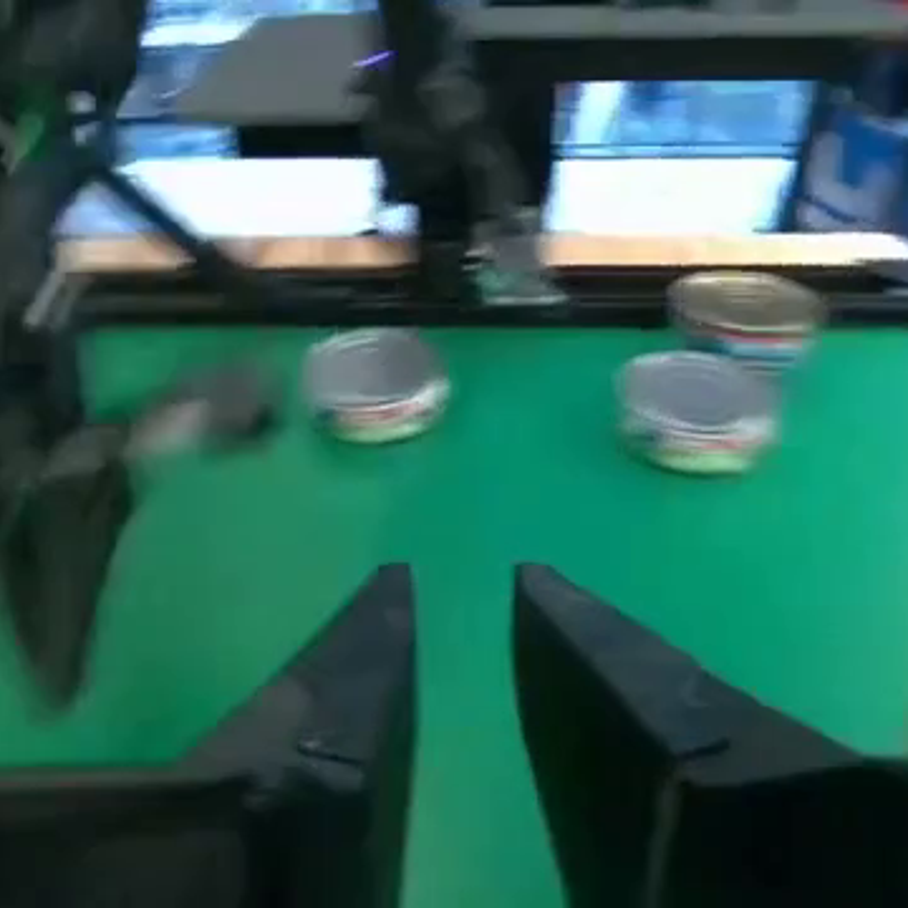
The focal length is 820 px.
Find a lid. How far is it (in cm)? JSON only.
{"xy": [750, 301], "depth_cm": 53.8}
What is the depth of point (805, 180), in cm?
252.5
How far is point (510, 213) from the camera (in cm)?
59.6
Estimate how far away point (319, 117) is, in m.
1.21
